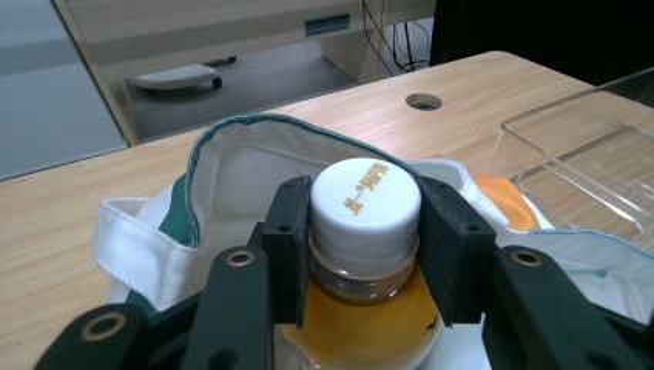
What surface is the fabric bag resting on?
A light wood-look desk

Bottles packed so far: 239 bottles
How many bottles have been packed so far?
So far, 239 bottles have been packed.

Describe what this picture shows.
A dark gripper holds a bottle of orange-yellow drink by its white cap, with an open white fabric bag with green trim behind it on a wooden desk.

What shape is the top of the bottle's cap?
The top of the cap is round.

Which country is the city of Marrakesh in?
Marrakesh is in Morocco.

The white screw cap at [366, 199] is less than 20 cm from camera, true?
Yep.

